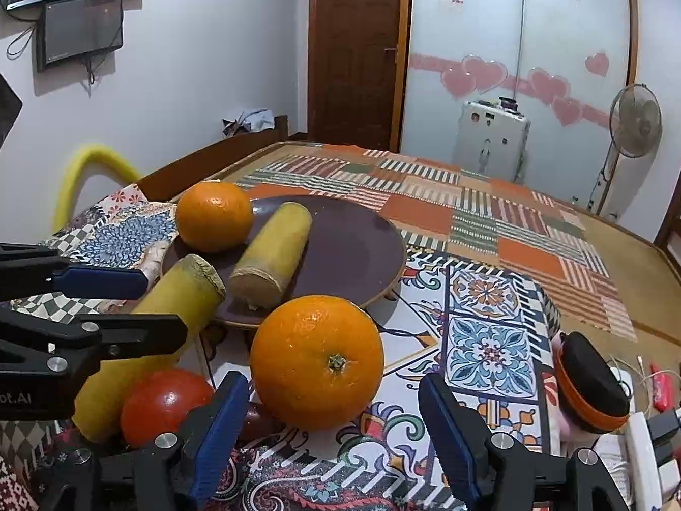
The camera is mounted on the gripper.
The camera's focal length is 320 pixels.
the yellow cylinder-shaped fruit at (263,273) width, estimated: 35 millimeters
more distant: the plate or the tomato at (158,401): the plate
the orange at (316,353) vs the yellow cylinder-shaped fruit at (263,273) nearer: the orange
